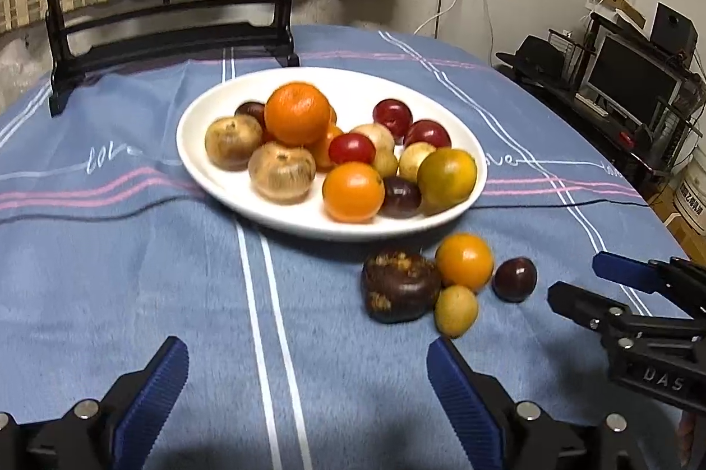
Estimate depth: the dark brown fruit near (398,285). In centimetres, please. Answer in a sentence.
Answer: Along the camera's viewing axis, the dark brown fruit near (398,285) is 17.5 centimetres out.
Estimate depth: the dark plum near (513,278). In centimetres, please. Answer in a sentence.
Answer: Along the camera's viewing axis, the dark plum near (513,278) is 18.8 centimetres out.
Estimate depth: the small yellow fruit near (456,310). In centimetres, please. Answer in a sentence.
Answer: Along the camera's viewing axis, the small yellow fruit near (456,310) is 16.9 centimetres out.
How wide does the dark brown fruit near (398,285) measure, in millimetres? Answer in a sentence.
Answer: The dark brown fruit near (398,285) is roughly 44 millimetres across.
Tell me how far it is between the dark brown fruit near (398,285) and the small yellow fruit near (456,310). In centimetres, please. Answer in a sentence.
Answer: The straight-line distance between the dark brown fruit near (398,285) and the small yellow fruit near (456,310) is 3.5 centimetres.
